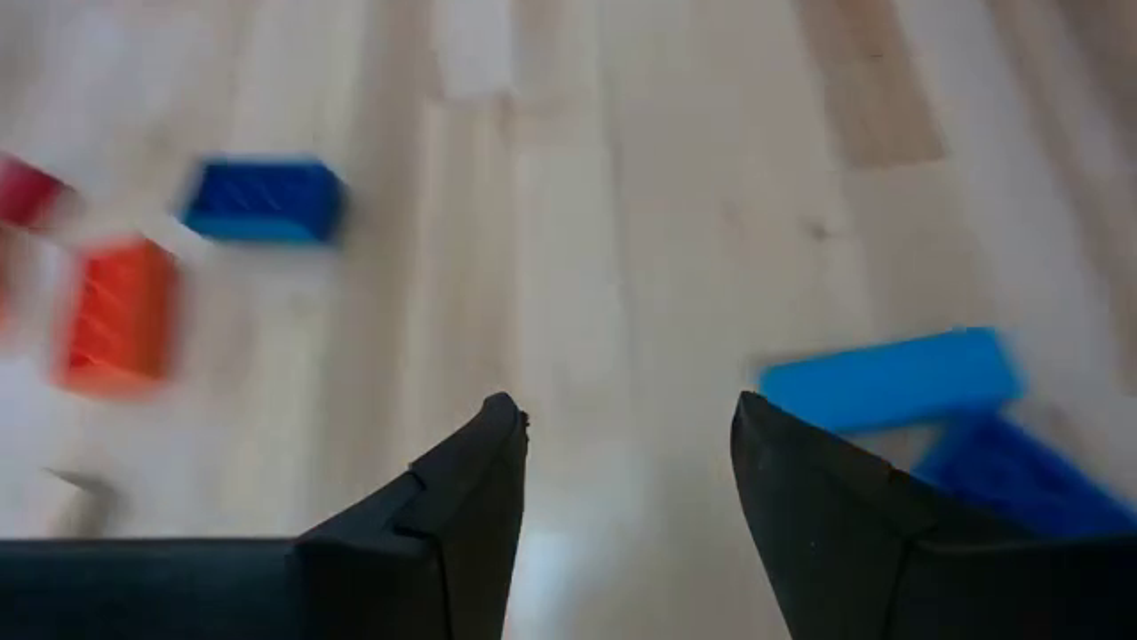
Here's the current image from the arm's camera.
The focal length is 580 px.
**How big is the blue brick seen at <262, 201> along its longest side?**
about 0.07m

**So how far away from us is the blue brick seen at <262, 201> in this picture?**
about 0.25m

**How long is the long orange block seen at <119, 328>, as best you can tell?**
about 0.07m

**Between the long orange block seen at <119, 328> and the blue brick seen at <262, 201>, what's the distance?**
about 0.08m

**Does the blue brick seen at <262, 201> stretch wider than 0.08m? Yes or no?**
no

